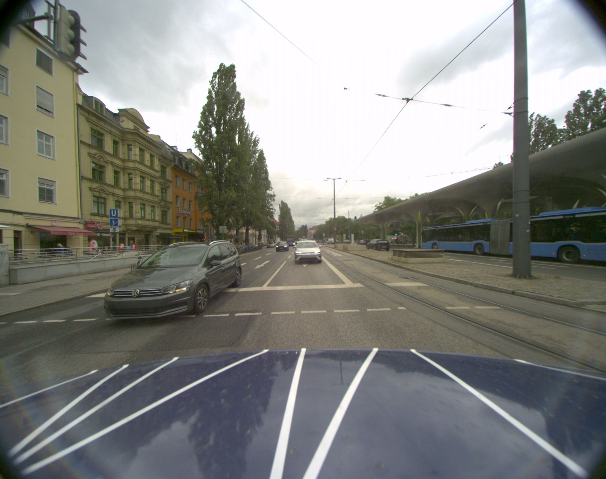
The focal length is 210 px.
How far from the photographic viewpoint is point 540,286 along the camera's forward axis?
255 inches

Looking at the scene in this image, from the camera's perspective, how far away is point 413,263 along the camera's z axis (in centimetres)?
1139

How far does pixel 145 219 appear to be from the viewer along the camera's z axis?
26.0 metres

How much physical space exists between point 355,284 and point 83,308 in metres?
8.40

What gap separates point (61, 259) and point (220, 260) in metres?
18.6

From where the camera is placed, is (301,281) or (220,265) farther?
(301,281)

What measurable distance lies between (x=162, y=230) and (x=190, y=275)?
31.6 m

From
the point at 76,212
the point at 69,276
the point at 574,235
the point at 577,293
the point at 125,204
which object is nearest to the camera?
the point at 577,293

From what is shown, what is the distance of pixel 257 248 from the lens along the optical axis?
35687mm

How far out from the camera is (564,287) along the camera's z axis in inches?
247

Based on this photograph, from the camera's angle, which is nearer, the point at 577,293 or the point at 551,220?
the point at 577,293

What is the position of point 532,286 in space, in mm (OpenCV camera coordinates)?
(6905, 1353, 6427)

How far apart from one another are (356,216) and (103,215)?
1520 inches

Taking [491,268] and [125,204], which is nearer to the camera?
[491,268]

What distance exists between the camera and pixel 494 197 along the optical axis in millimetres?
22193

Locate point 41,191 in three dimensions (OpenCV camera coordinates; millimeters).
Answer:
(-20788, -3974, 16839)

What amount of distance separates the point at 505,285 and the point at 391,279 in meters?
3.36

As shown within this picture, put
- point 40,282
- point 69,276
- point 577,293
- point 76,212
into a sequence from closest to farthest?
point 577,293 < point 40,282 < point 69,276 < point 76,212

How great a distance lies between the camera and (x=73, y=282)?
9.61m

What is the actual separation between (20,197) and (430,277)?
26790 millimetres

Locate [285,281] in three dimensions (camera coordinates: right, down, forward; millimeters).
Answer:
(-770, 1647, 8809)

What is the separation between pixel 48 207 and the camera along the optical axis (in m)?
17.1

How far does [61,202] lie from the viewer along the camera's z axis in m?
18.0
